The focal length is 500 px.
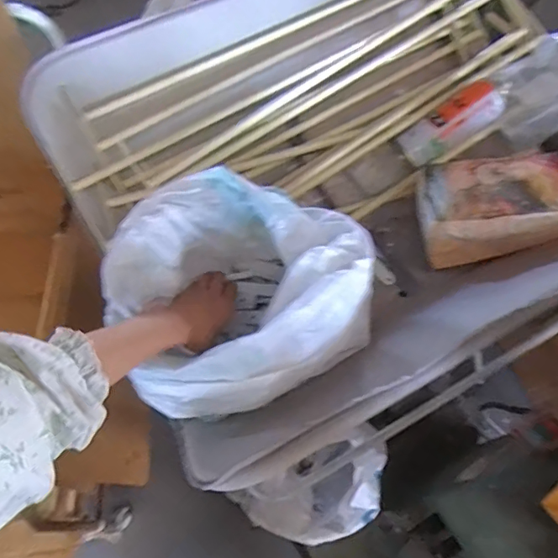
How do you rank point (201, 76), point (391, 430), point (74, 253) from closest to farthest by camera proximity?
1. point (391, 430)
2. point (201, 76)
3. point (74, 253)

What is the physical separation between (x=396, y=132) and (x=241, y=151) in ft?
0.79

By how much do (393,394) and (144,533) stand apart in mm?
1007

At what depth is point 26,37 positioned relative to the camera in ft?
2.72

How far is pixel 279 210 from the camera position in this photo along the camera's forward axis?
0.56 metres

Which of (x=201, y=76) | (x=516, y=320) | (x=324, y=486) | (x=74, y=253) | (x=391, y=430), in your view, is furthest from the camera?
(x=324, y=486)

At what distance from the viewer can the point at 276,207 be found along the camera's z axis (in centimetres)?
56.5

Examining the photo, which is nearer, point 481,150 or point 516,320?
point 516,320

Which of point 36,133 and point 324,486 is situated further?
point 324,486

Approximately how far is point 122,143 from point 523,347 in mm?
670

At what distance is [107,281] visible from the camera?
55.8cm

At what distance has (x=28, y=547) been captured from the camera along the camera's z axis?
1072 millimetres

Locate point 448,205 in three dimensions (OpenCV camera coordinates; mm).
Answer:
(216, -94, 640)

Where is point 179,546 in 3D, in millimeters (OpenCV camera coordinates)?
(-251, 675, 1266)

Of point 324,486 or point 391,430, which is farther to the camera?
point 324,486

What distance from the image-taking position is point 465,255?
686 millimetres

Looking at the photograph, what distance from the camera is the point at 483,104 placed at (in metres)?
0.76

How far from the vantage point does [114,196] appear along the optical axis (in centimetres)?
73.7

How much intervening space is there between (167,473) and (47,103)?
917 mm

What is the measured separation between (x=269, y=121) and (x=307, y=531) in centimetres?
83.3

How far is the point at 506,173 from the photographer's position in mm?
687

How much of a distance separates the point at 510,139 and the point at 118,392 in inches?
32.79

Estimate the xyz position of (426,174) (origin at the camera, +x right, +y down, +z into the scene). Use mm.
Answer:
(210, -149, 716)
